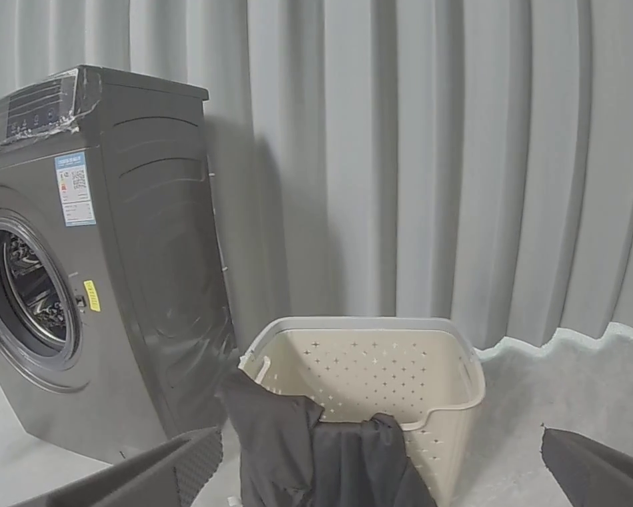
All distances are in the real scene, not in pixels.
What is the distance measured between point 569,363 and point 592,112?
804 mm

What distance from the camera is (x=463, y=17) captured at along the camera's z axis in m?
0.76

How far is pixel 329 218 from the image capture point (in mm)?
1065

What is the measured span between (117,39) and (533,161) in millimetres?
1345

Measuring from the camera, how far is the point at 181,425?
0.68m

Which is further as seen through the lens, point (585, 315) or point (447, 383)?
point (585, 315)

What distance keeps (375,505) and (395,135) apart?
0.87 m

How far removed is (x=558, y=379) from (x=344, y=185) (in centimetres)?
88.7

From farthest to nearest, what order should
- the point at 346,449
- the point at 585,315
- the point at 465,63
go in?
1. the point at 585,315
2. the point at 465,63
3. the point at 346,449

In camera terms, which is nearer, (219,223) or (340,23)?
(340,23)

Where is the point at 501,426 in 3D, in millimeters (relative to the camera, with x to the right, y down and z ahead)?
(463, 450, 748)

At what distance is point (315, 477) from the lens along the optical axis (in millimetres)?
451

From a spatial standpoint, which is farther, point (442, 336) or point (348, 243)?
point (348, 243)

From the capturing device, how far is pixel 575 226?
874mm

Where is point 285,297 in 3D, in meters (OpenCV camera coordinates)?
(-0.099, 0.136, 1.086)

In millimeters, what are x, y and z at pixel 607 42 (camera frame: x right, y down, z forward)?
(794, -614, 669)

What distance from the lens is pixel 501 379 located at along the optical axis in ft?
3.01

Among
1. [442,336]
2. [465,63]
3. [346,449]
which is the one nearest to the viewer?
[346,449]

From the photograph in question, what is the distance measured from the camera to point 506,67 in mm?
758

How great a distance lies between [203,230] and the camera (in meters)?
0.83

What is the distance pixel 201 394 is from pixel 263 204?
1.853 feet

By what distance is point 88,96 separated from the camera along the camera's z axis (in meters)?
0.45

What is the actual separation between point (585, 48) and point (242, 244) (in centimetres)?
116.6
